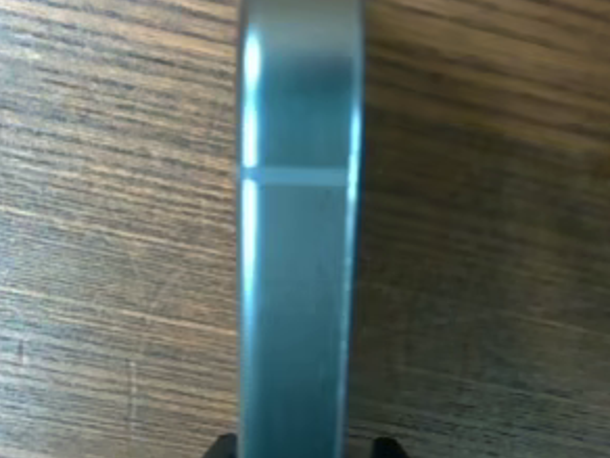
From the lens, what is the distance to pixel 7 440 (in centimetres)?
13.0

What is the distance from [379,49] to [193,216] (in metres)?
0.04

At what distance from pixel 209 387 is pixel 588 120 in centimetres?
8.1

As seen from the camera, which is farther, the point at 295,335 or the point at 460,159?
the point at 460,159

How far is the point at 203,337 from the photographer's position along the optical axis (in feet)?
0.40

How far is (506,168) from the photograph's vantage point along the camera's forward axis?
0.371 ft

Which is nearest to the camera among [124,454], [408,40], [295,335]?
[295,335]

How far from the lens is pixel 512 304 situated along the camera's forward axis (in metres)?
0.12

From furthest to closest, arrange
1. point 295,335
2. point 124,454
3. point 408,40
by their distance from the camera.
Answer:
point 124,454
point 408,40
point 295,335

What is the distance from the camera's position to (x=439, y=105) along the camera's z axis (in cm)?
11.0

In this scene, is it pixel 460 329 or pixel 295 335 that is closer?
pixel 295 335

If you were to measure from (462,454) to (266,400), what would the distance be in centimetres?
8.5

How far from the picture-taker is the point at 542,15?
0.10 meters

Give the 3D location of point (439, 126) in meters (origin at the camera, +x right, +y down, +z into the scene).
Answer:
(0.022, -0.017, 0.111)

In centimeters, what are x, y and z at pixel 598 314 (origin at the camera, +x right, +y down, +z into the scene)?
(5.3, 1.6, 12.2)

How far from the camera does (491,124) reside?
11.1 centimetres

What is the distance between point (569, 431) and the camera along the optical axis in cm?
13.0

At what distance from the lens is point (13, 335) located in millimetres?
123

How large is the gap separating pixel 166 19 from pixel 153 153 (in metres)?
0.02

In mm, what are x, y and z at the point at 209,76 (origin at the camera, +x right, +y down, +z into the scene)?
(-15, -24, 108)

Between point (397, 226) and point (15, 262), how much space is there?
0.07 meters

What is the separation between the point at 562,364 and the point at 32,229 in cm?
9.8
